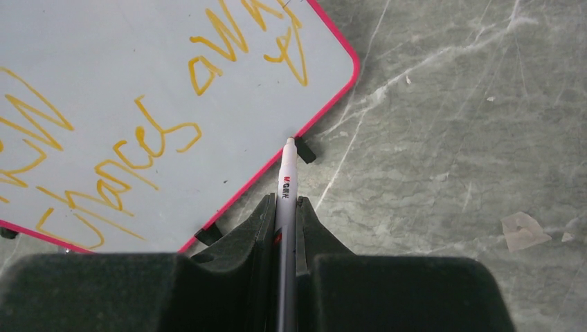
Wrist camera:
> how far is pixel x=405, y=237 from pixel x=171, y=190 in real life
0.246m
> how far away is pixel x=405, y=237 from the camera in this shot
0.295m
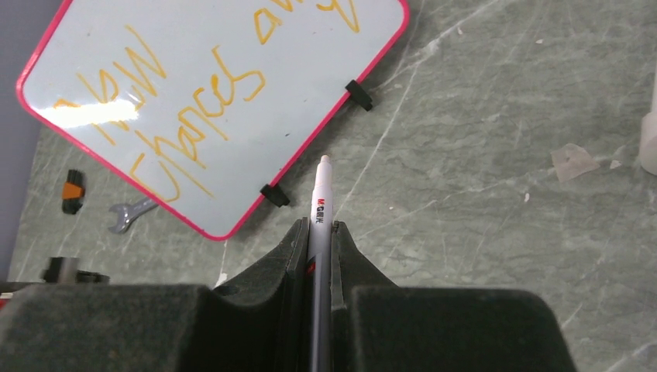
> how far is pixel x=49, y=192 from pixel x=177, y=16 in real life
0.495m
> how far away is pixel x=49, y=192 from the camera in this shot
0.616m
